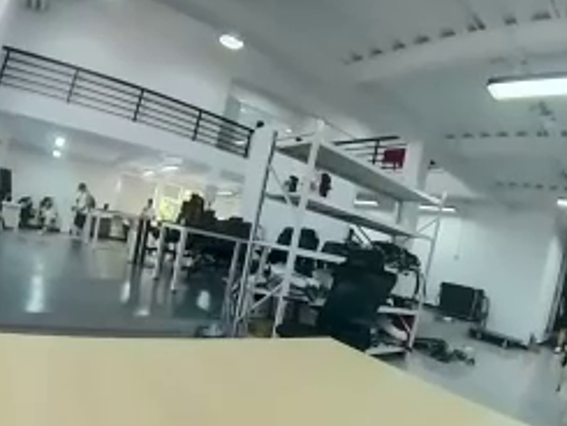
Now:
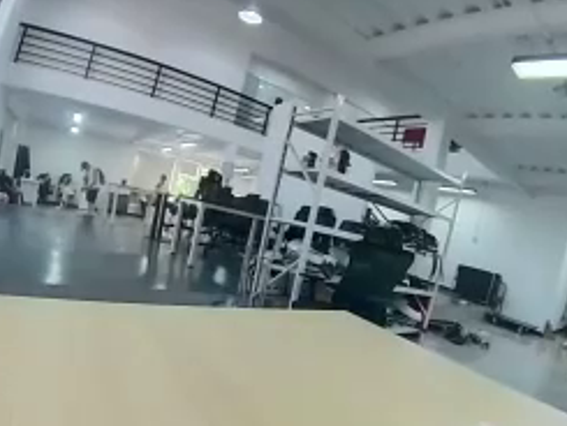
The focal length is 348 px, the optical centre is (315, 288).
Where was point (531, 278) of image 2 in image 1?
[513, 293]
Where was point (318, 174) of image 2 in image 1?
[299, 198]
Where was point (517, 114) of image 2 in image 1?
[494, 133]
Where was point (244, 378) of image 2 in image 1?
[230, 409]
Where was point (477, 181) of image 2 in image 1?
[458, 199]
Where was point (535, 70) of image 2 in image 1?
[511, 91]
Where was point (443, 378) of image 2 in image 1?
[429, 399]
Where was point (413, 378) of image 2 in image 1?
[399, 400]
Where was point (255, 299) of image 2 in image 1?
[239, 324]
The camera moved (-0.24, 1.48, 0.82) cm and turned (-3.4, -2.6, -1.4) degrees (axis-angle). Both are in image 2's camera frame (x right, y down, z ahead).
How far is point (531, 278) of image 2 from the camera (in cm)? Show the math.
Same point in image 1: (513, 293)
Lens distortion: too large to triangulate
Estimated depth: about 512.5 cm
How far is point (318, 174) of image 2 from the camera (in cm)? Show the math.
Same point in image 1: (299, 198)
Lens distortion: small
With the camera's turn undone = (299, 198) rotated by (3.4, 2.6, 1.4) degrees = (317, 176)
Disparity in y = 176 - 174 = 2 px, too small to triangulate
Estimated depth: about 240.2 cm
